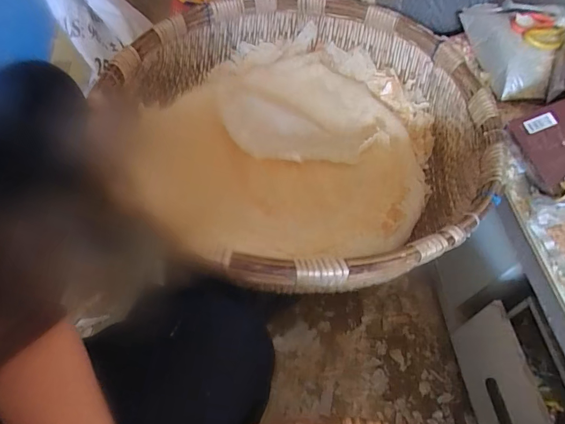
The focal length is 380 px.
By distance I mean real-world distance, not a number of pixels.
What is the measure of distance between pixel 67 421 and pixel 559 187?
68.9 cm

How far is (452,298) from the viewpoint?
80.5cm

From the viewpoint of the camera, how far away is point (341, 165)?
2.515 ft

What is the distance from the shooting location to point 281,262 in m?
0.457

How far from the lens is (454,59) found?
2.573 feet

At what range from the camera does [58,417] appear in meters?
0.263

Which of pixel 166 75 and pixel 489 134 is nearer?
pixel 489 134

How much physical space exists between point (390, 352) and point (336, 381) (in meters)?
0.147

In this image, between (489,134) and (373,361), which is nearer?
(489,134)

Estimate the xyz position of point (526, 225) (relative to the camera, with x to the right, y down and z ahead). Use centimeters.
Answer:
(37.2, 2.3, 60.7)

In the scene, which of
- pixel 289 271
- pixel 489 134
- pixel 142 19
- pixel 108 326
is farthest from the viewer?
pixel 142 19

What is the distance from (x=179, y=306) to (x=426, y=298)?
63.5 centimetres

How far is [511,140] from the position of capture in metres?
0.665

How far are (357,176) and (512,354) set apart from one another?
41.6 centimetres

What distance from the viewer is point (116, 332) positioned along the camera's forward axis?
534mm

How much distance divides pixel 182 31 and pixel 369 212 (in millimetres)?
568

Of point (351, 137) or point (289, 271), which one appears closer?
point (289, 271)

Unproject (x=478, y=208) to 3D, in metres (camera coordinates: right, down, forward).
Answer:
(0.273, -0.003, 0.553)

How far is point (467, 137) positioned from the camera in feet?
2.426

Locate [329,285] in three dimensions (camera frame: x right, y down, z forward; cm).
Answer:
(5.8, 9.1, 47.2)

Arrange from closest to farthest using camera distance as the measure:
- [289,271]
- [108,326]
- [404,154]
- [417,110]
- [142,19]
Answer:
[289,271] < [108,326] < [404,154] < [417,110] < [142,19]

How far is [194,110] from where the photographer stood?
0.855 m

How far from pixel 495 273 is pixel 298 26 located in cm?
67.5
